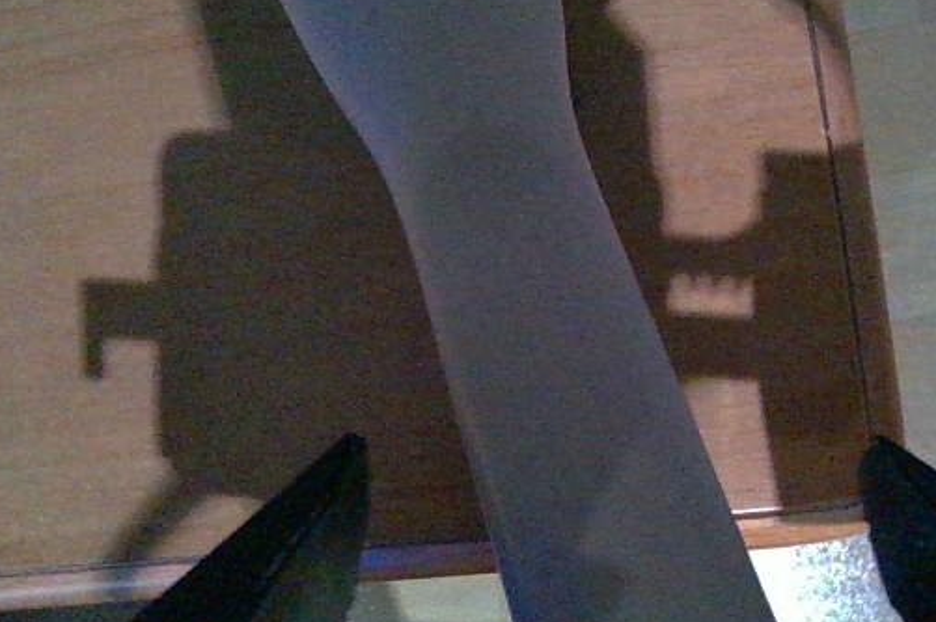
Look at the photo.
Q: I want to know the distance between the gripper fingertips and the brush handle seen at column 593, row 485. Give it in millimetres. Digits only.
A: 7
